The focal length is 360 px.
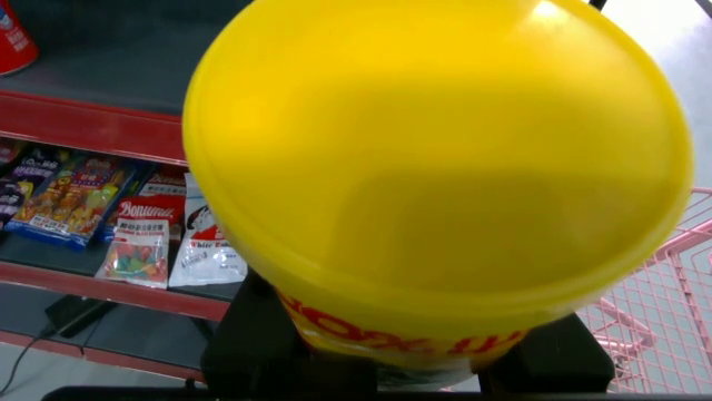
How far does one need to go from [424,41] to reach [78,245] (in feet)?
2.577

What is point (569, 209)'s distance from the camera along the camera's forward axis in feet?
0.171

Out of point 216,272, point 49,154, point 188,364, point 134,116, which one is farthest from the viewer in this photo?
point 188,364

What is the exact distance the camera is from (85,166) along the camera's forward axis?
738 mm

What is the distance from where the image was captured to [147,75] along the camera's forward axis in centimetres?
31.4

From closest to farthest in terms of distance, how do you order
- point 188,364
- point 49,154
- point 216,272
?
point 216,272, point 49,154, point 188,364

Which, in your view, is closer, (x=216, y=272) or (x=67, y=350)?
(x=216, y=272)

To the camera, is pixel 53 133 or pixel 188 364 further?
pixel 188 364

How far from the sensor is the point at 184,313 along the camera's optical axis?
2.132ft

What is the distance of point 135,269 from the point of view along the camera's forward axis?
63.9cm

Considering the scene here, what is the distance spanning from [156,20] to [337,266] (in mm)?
435

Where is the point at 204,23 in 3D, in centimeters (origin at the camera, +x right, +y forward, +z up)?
(-15.6, 37.8, 18.6)

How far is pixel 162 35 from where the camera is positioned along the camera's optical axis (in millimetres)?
359

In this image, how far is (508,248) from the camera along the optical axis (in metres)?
0.050

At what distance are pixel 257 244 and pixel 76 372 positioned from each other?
1282mm

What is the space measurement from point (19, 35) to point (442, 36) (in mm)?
392

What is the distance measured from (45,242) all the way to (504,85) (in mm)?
852

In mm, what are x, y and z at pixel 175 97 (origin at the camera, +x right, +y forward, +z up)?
(-145, 295, 85)

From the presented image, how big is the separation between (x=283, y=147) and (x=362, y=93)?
0.017 m

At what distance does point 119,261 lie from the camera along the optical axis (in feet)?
2.112

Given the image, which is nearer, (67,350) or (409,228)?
(409,228)

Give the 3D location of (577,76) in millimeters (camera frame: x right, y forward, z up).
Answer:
(38, 61, 21)

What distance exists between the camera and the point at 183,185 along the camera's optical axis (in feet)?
2.348
